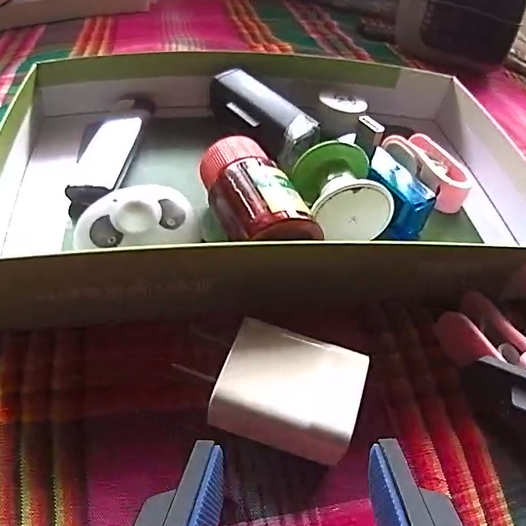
Q: Compute the depth of the pink clip located at (478, 332) in camera coordinates.
A. 156 millimeters
B. 323 millimeters
A: A.
Q: How much is the width of the white USB charger located at (289, 401)?
A. 40 millimeters
B. 20 millimeters
A: A.
Q: If I drew a straight line from the white USB charger located at (289, 401) to the pink clip located at (478, 332), how long would it be?
A. 51 millimeters
B. 73 millimeters
A: B.
